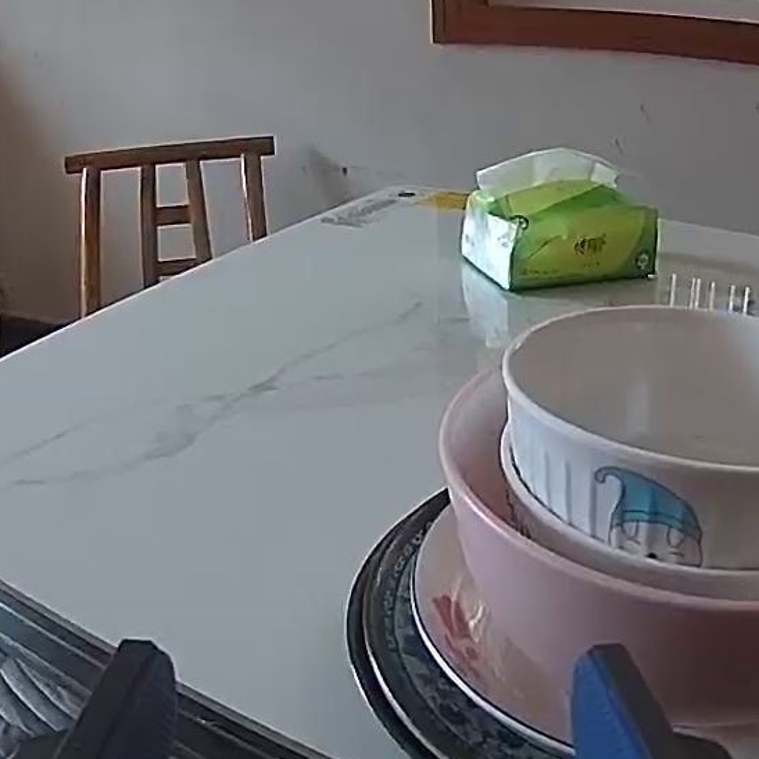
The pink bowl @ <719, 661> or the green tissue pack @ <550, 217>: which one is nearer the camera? pink bowl
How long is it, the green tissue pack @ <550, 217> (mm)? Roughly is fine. 149
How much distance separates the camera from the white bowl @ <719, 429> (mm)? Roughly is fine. 232
